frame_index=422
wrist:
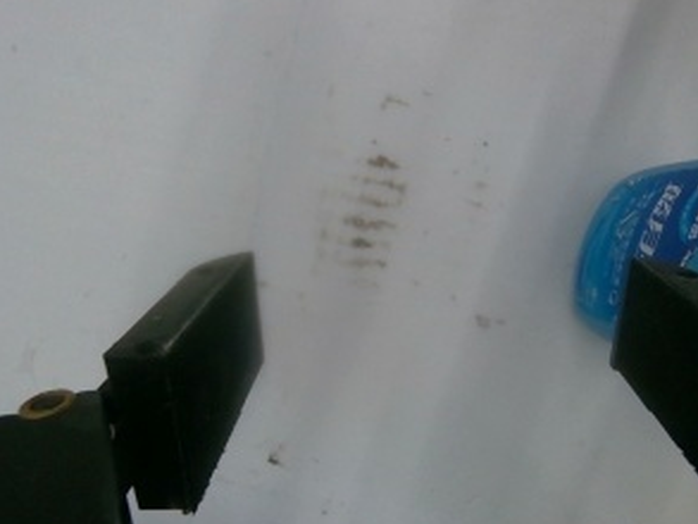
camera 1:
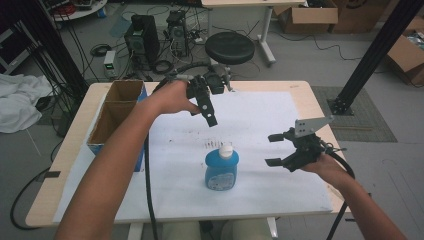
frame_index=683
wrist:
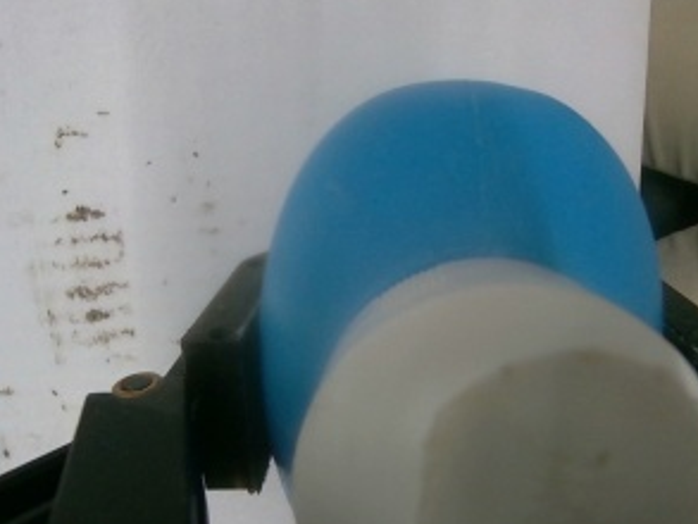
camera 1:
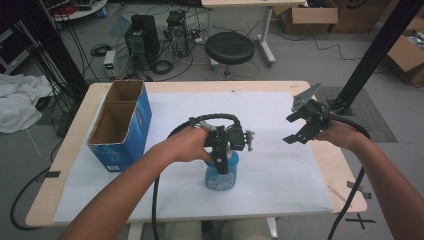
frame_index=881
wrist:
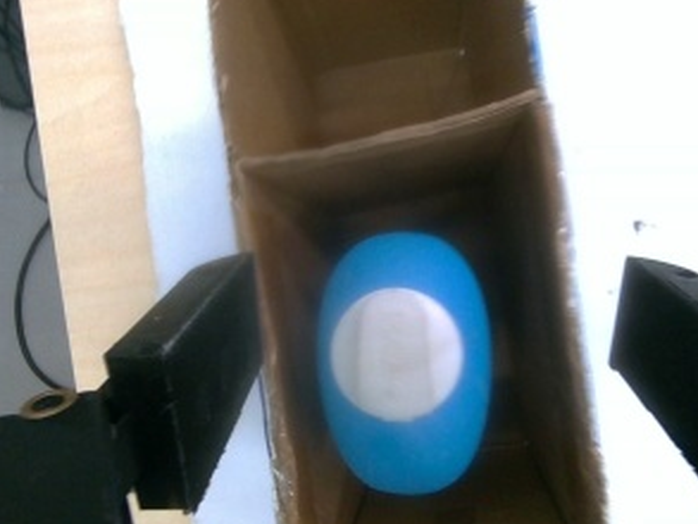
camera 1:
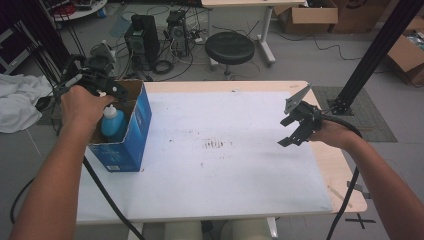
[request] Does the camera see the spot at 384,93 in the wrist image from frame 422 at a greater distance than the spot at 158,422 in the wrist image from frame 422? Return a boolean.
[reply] true
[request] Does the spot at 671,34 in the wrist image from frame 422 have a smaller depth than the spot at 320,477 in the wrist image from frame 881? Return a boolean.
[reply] false
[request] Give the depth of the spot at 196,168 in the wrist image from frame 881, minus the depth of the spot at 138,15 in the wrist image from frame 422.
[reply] 62 millimetres
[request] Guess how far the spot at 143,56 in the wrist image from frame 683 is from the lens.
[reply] about 217 millimetres
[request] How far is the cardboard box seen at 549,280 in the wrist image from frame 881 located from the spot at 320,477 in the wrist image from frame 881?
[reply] about 107 millimetres
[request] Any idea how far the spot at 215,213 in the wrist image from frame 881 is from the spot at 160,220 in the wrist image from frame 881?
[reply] about 40 millimetres
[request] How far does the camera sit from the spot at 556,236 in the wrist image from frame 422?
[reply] about 275 millimetres
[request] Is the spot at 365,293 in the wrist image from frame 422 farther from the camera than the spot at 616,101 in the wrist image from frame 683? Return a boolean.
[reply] true
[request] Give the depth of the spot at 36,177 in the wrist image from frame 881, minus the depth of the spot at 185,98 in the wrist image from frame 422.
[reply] 870 millimetres
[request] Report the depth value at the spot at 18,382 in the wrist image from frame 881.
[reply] about 1151 millimetres
